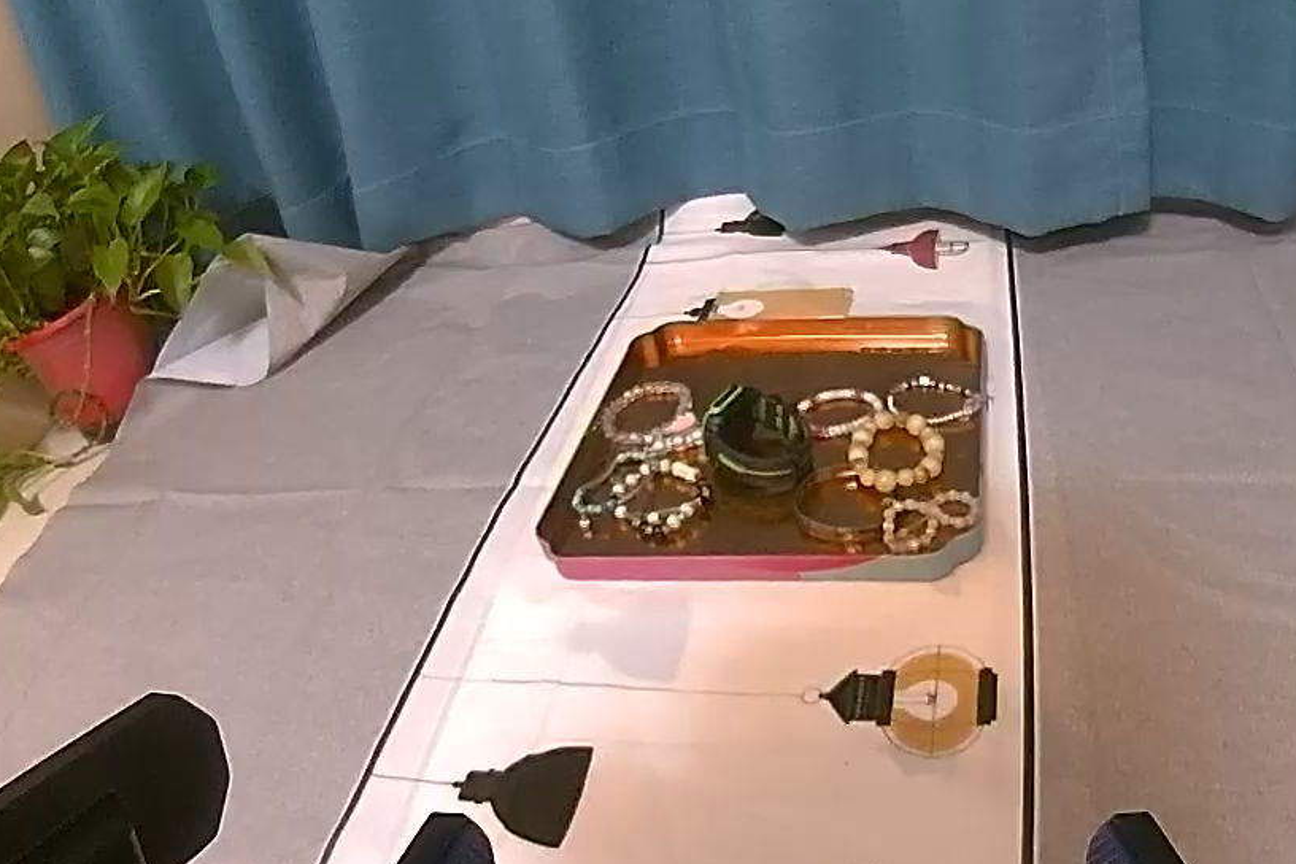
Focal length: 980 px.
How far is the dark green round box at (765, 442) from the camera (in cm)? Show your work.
Real size ≈ 6.2 cm
Edges: (705, 448), (809, 438)
Size in the image = √((809 - 705)² + (448 - 438)²) = 104 px
Depth = focal length · real size / size in the image = 980 · 6.2 / 104 = 58.4 cm
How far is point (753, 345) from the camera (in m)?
0.70
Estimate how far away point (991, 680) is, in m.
0.45
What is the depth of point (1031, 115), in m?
0.66
